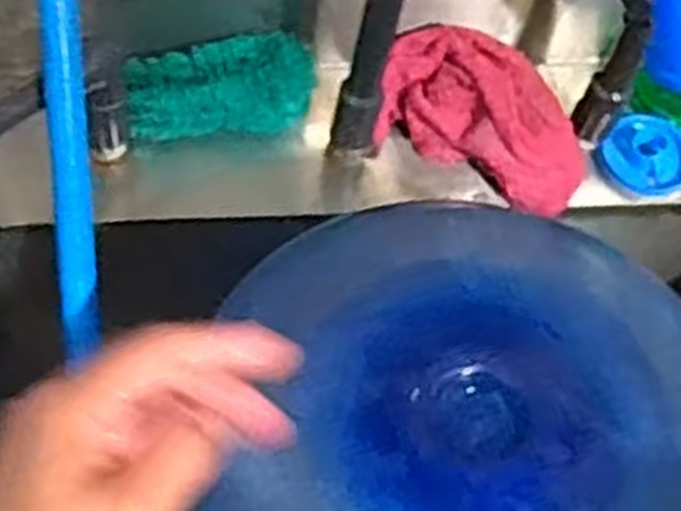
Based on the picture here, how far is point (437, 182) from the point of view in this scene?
0.689m

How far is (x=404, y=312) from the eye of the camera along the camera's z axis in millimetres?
484

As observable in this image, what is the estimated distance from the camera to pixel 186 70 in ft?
2.134

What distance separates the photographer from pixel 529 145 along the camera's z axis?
654 millimetres

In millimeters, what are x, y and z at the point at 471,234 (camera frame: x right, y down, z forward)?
(61, -10, 519)

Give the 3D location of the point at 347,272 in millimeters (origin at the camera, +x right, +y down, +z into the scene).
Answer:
(3, 8, 493)

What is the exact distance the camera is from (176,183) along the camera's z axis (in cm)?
68.1

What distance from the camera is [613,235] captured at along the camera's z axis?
0.718 meters

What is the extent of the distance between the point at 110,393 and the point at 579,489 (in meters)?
0.204

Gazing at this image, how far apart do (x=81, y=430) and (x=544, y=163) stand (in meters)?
0.410

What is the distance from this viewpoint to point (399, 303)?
1.595ft

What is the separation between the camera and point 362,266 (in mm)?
496

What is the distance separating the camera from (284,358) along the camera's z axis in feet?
1.175

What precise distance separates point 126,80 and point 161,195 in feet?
0.268

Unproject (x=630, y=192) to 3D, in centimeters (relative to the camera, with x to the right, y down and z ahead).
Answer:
(18.0, -3.9, 69.4)
